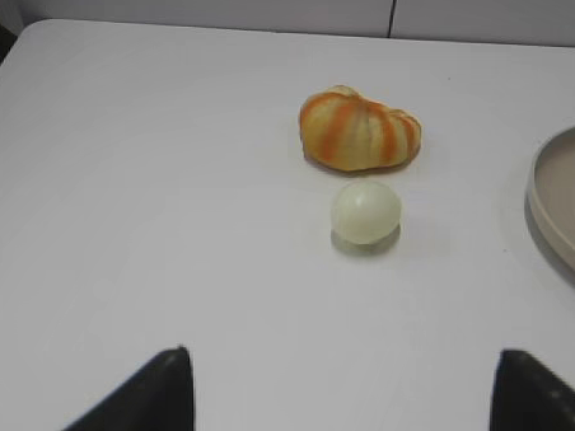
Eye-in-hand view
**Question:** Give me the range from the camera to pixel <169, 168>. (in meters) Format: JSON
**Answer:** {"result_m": 0.537}

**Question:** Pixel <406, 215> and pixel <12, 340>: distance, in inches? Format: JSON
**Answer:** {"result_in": 11.6}

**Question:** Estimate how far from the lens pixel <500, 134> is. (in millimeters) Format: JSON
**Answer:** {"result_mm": 574}

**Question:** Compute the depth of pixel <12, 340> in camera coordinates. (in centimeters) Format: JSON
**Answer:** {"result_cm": 41.5}

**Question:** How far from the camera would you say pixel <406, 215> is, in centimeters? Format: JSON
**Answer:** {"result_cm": 49.6}

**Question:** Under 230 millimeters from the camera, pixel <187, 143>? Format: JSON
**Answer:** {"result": false}

